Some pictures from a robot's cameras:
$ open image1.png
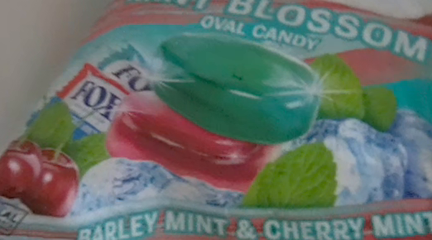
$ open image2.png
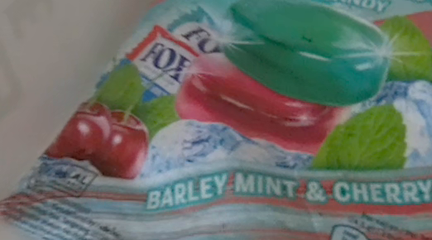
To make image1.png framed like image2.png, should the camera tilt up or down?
down

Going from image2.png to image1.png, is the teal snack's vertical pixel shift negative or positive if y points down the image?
positive

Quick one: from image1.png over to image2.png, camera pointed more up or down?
down

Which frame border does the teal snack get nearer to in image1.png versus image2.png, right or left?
left

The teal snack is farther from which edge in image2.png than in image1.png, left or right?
left

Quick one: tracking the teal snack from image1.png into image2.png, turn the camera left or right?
right

